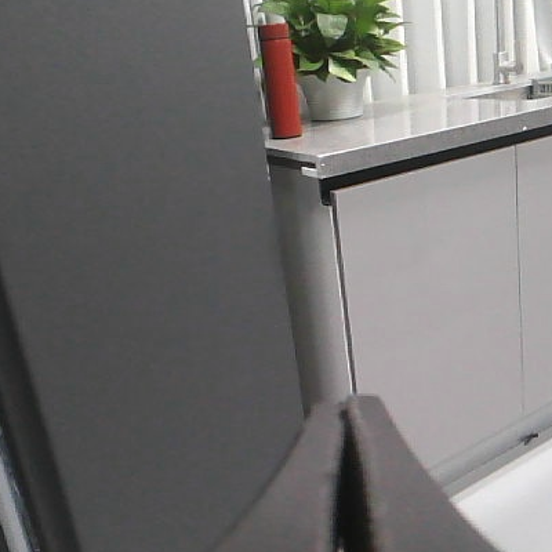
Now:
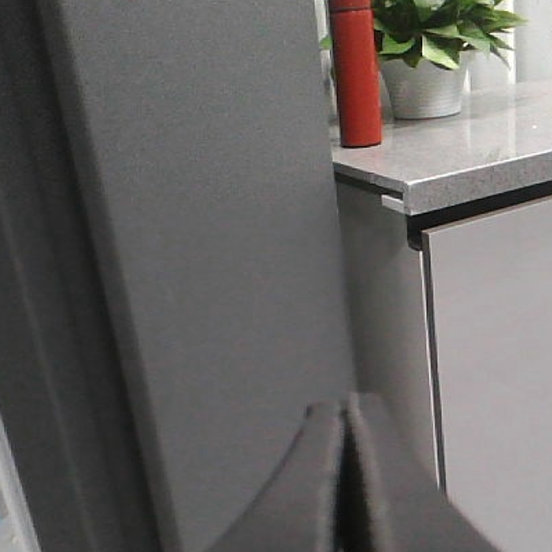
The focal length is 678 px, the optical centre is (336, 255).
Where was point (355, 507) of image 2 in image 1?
on the gripper
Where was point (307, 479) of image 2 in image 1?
on the gripper
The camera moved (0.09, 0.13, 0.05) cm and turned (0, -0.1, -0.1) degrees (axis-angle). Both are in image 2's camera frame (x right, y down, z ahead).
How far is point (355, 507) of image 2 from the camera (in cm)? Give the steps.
Match in image 1: it moves with the camera, so can't triangulate
Depth by eye: about 9.3 cm
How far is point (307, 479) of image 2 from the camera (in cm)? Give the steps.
Match in image 1: it moves with the camera, so can't triangulate
Depth by eye: about 8.5 cm
